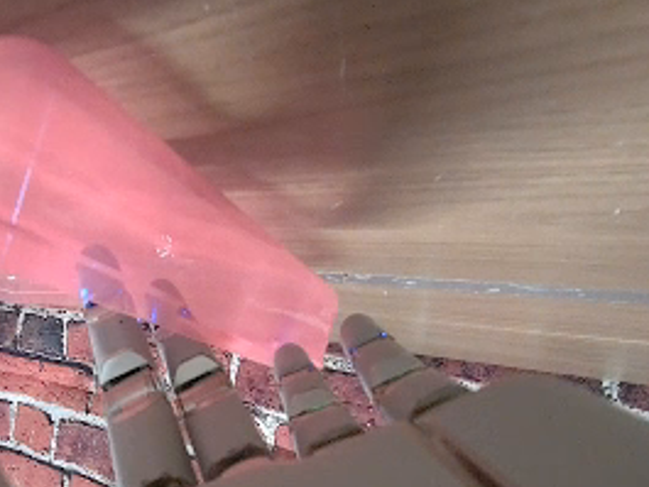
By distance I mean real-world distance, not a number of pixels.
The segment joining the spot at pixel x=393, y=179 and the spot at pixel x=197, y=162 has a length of 6 centimeters.
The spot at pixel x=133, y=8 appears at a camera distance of 12 centimeters.
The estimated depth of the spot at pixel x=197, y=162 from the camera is 19 centimeters.
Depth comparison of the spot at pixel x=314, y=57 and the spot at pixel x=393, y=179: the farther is the spot at pixel x=393, y=179.
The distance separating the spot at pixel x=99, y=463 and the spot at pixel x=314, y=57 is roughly 69 centimeters.
